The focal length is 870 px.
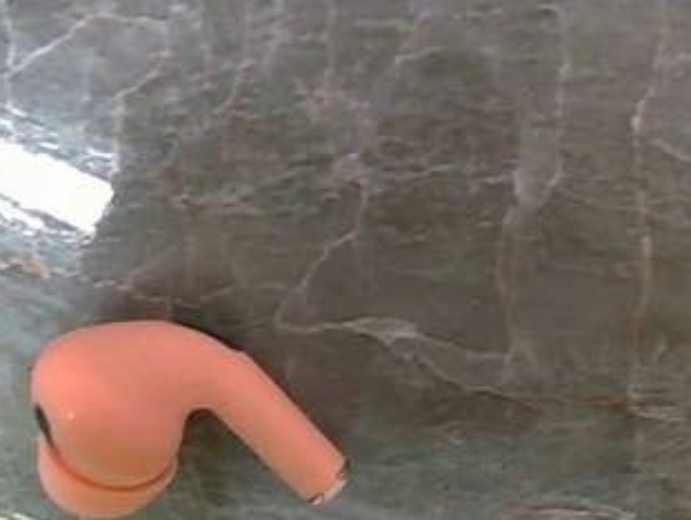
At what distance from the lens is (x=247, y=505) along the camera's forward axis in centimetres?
10.2

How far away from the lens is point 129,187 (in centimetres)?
8.8

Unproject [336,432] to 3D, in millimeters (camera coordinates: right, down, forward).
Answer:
(-1, 19, 97)

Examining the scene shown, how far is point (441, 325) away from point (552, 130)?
0.077ft

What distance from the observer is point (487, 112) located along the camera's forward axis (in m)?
0.082

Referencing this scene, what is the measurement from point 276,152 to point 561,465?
0.047m

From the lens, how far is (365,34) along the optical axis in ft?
0.262

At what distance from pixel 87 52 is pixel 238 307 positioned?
0.029 meters

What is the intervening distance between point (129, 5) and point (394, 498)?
0.059m

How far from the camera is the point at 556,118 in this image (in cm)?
8.1

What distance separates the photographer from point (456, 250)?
8.7 cm

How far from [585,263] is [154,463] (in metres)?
0.048

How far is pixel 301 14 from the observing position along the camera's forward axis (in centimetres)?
8.0

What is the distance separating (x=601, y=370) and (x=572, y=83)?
0.103ft

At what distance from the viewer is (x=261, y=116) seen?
8.4 cm

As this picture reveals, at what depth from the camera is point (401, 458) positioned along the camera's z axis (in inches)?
3.85

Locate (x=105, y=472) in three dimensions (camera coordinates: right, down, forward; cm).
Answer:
(-2.3, 2.1, 8.9)

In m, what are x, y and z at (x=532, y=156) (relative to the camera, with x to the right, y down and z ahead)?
(0.018, -0.010, 0.083)
